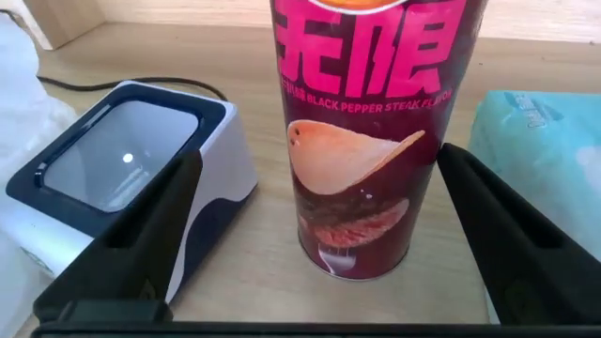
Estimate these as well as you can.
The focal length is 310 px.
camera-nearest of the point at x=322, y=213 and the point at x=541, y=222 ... the point at x=541, y=222
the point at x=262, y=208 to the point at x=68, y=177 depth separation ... 63 mm
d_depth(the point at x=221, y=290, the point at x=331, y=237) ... 26 mm
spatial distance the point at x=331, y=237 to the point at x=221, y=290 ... 73 mm
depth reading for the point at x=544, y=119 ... 165 mm
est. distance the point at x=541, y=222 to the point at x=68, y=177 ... 191 mm
